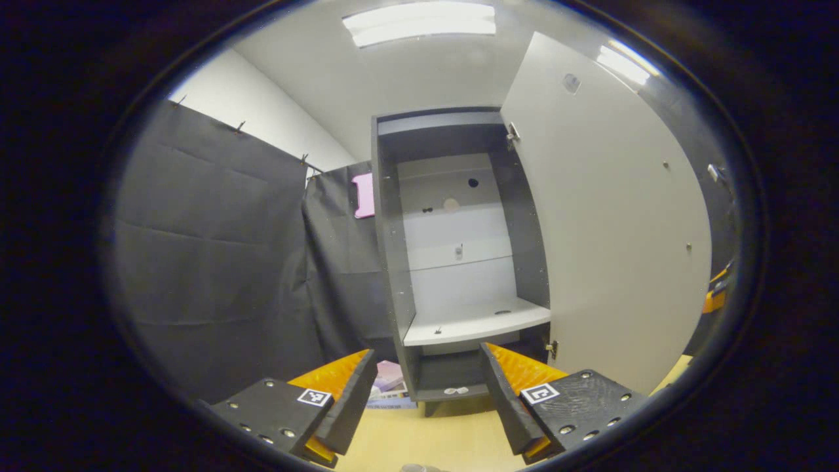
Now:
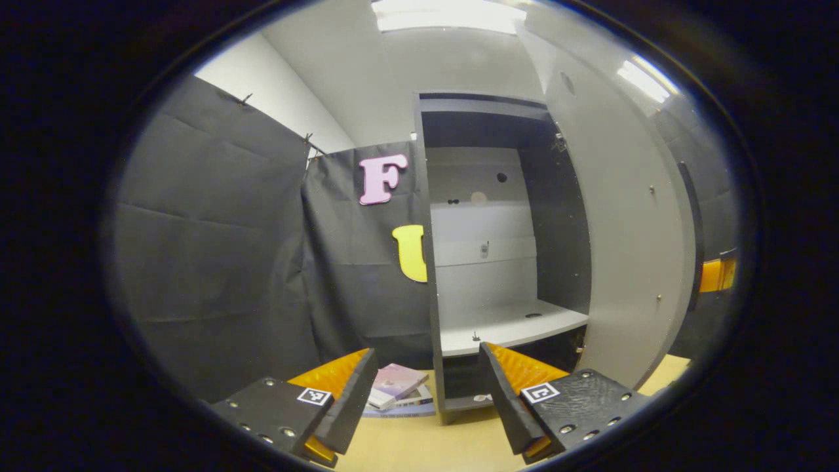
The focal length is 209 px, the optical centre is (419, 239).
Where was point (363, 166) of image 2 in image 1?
[355, 182]
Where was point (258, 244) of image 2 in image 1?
[264, 258]
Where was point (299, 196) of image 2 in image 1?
[301, 214]
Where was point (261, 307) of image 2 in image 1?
[269, 315]
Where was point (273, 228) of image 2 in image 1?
[278, 243]
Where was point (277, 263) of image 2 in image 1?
[282, 274]
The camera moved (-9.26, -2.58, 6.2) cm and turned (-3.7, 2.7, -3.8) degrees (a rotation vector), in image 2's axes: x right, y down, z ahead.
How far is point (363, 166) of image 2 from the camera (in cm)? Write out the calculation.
Same point in image 1: (355, 182)
Lens distortion: too large to triangulate
Depth ~ 95.4 cm
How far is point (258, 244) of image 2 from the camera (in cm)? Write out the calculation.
Same point in image 1: (264, 258)
Lens distortion: too large to triangulate
Depth ~ 80.8 cm
